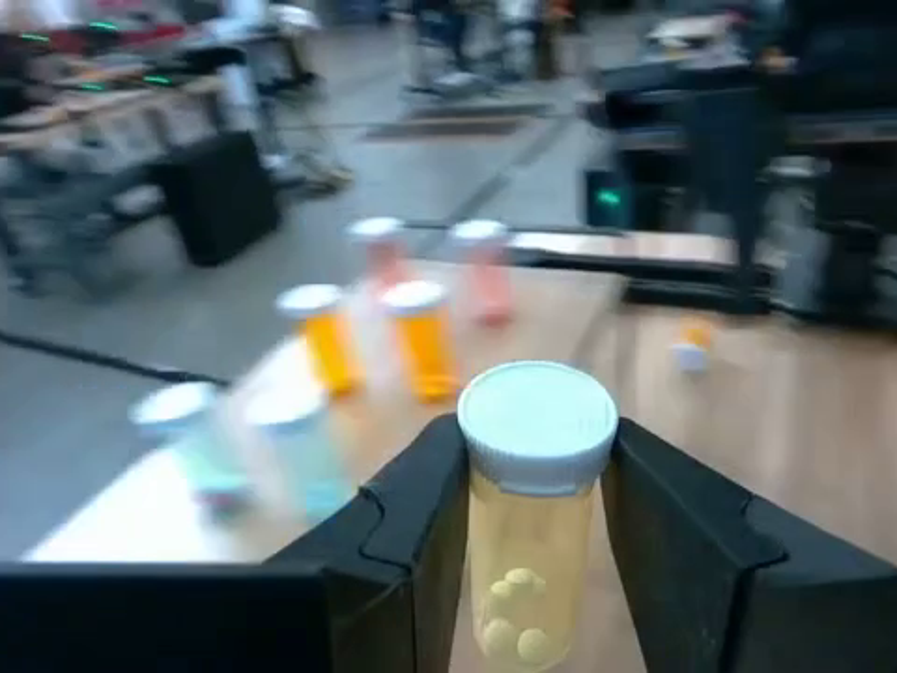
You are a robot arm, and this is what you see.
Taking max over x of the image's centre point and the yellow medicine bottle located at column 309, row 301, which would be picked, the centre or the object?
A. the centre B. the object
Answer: A
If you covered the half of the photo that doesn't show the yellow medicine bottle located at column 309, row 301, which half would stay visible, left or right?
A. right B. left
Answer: B
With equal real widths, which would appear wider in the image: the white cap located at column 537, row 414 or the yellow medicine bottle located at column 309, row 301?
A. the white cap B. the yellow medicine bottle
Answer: A
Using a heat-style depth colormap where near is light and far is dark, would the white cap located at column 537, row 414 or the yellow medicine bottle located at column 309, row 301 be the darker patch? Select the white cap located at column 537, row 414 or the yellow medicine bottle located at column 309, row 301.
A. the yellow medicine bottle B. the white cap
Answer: A
